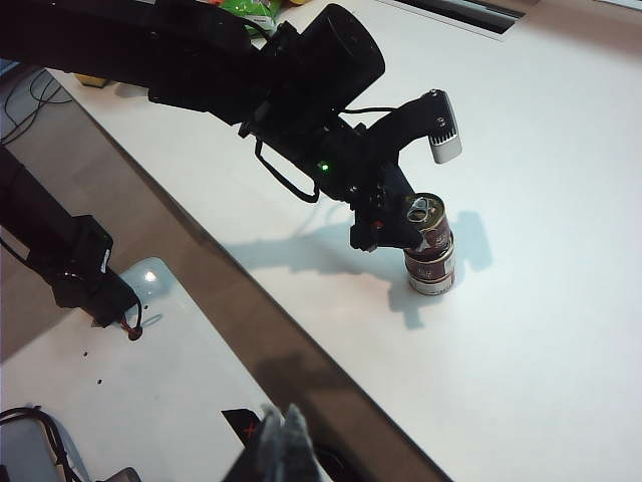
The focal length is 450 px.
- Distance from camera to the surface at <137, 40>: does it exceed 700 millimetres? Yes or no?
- No.
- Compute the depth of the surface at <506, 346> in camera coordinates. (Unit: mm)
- 470 millimetres.
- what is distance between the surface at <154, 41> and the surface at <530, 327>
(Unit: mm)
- 429 millimetres.
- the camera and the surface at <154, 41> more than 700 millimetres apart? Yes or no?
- No.
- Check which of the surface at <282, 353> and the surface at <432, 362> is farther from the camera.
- The surface at <282, 353>.
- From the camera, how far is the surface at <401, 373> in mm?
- 482 millimetres.
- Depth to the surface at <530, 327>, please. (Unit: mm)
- 475 millimetres.
